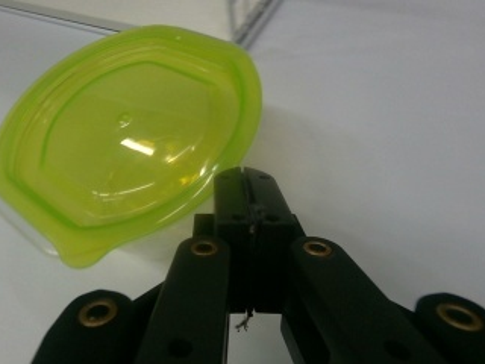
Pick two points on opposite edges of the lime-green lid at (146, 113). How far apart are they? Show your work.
Physical size ~ 10.5 cm
Endpoints: (34, 226), (219, 41)
Size in pixels = sqrt((219 - 34)**2 + (226 - 41)**2) = 262 px
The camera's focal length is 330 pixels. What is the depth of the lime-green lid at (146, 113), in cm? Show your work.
Depth = focal length * physical size / size in pixels = 330 * 10.5 / 262 = 13.2 cm
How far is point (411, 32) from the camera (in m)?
0.211
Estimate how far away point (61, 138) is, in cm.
13.8
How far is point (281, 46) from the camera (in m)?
0.224
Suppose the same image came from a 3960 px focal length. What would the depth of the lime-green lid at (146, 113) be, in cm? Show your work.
Depth = focal length * physical size / size in pixels = 3960 * 10.5 / 262 = 158.7 cm
